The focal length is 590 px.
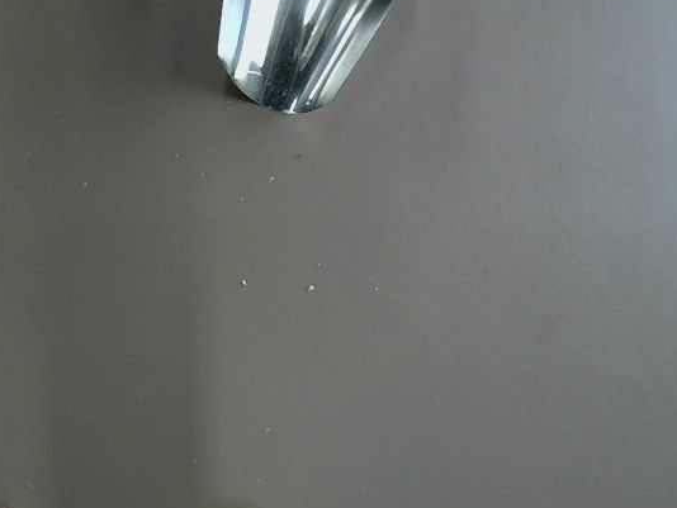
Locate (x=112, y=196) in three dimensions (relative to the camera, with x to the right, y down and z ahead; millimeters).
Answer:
(-130, -33, 333)

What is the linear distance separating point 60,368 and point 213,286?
10.0 cm

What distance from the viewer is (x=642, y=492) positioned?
0.366 meters

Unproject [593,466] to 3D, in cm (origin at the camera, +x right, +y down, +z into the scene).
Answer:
(15.5, 12.9, 36.3)

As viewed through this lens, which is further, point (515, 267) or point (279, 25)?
point (515, 267)

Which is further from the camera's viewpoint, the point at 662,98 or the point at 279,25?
the point at 662,98

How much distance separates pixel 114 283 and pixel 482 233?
0.217 meters

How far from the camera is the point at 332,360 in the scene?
0.348 m

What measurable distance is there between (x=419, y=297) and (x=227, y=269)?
114 mm

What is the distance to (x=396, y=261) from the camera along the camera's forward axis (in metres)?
0.347

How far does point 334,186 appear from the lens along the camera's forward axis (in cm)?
34.2

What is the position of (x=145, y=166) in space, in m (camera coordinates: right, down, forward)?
(-0.111, -0.050, 0.334)

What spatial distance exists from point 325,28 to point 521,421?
0.255m

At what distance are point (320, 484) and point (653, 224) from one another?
253mm

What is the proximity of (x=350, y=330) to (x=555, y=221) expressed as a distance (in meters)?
0.138

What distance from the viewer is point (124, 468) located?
13.46 inches

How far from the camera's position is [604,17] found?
1.143 feet

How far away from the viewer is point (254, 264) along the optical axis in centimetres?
34.1

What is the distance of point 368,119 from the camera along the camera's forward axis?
1.120ft

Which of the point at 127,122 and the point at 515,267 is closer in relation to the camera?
the point at 127,122

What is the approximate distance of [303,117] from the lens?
33.9cm
